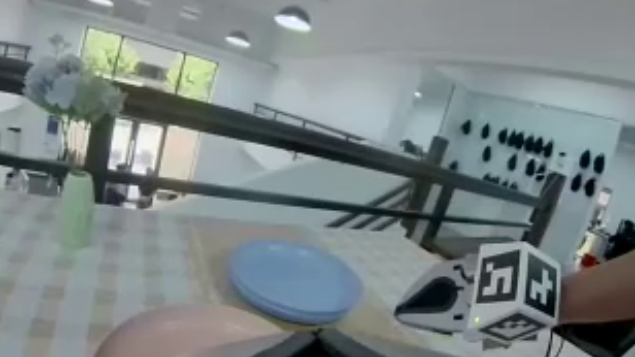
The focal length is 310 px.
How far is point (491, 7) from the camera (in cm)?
308.2
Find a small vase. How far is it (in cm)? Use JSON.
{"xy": [75, 215], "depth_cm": 43.0}
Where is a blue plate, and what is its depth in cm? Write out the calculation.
Pixel: (289, 281)
Edges: (229, 260), (356, 302)
Apparent span = sqrt((356 - 229)**2 + (302 - 260)**2) = 134 px
Physical span ~ 24.1 cm
Distance = focal length * physical span / apparent span = 310 * 24.1 / 134 = 55.8 cm
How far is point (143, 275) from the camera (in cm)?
45.5
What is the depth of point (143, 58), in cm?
533.2
